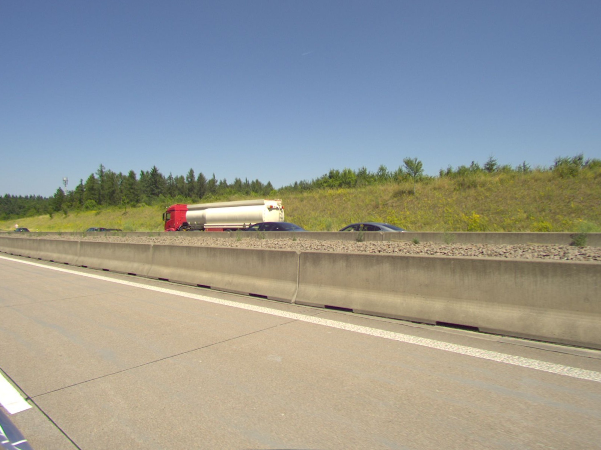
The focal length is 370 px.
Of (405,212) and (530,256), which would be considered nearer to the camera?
(530,256)

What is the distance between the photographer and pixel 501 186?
3089 cm

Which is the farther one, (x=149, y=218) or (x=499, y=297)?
(x=149, y=218)

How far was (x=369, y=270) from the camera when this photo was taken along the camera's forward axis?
6526 millimetres

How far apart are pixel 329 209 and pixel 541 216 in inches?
745

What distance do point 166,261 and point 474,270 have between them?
8240mm

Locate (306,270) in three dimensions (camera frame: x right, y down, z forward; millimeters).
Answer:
(118, 859, 7295)

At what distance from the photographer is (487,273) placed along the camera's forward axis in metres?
5.42

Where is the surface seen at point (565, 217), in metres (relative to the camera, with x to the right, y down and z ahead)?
(17.31, -0.48, 25.23)

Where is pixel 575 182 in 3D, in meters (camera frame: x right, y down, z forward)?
(19.71, -3.00, 27.72)

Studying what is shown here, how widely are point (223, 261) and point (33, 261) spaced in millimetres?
15105

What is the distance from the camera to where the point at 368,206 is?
36684mm

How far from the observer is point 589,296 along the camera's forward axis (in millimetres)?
4766

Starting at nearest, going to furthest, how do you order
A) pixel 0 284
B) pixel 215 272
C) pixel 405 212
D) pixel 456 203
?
pixel 215 272 < pixel 0 284 < pixel 456 203 < pixel 405 212

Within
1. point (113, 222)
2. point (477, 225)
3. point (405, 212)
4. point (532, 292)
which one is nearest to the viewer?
point (532, 292)

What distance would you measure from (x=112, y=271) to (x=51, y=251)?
7.27 meters

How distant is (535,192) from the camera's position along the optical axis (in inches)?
1124

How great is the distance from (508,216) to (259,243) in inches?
902

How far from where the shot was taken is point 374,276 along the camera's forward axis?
6.49 meters

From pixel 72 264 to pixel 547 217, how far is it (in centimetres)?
2831

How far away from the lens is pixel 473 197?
102 ft

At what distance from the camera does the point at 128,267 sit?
1225 cm

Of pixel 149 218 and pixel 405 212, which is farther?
pixel 149 218
